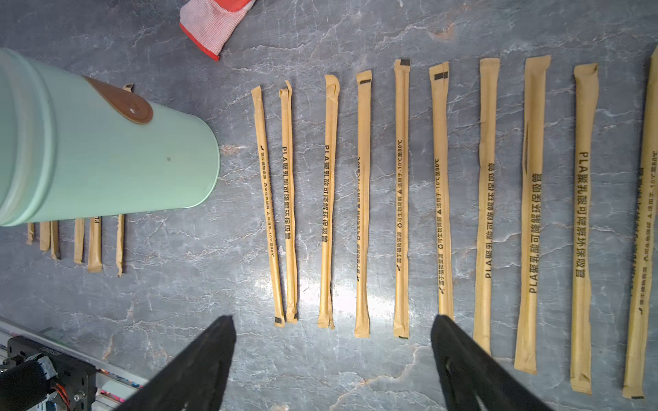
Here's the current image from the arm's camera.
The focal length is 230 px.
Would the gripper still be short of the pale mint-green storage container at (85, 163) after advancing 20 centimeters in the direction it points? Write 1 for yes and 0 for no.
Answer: 0
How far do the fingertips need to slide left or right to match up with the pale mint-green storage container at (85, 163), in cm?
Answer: 16.3 centimeters to the left.
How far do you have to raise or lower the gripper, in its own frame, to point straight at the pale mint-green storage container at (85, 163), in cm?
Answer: 4.0 centimeters up.
